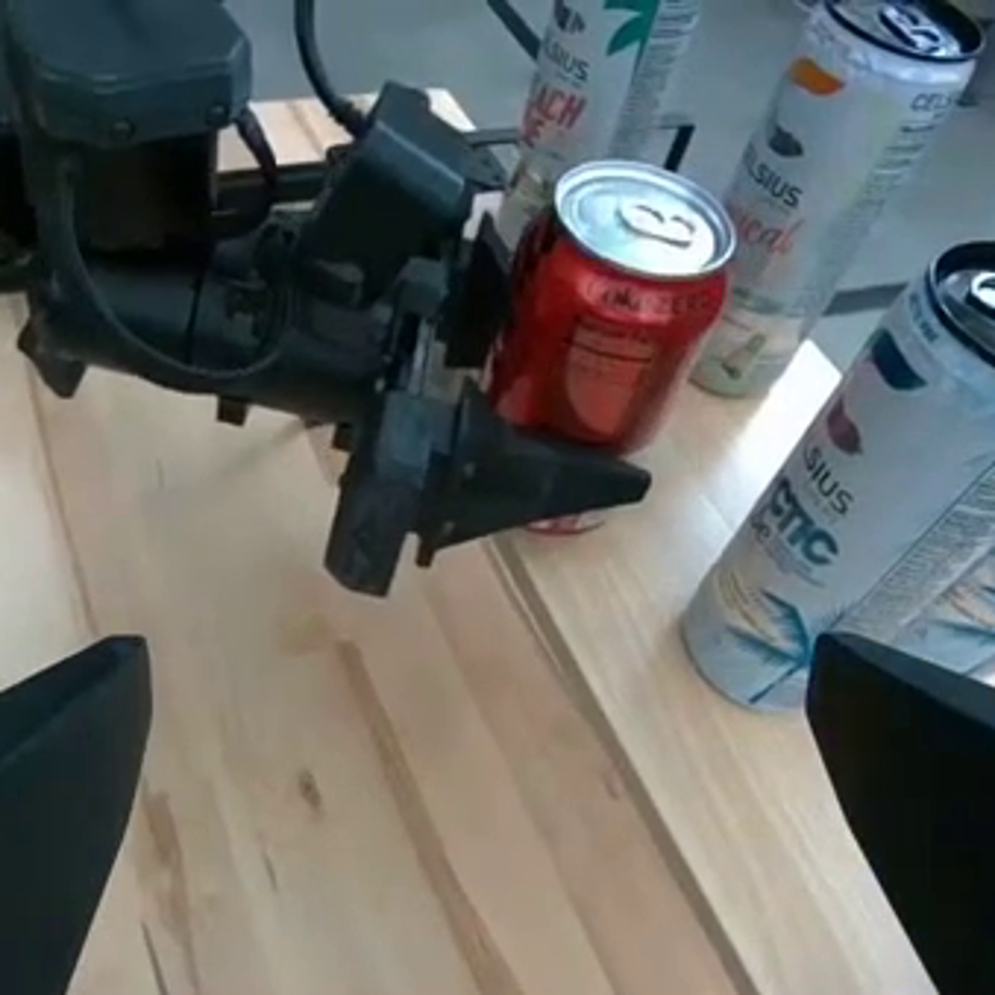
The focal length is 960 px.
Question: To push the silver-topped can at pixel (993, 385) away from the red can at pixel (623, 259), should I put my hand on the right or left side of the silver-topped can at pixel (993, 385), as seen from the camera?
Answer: left

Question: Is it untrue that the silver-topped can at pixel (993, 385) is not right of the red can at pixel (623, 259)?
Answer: yes

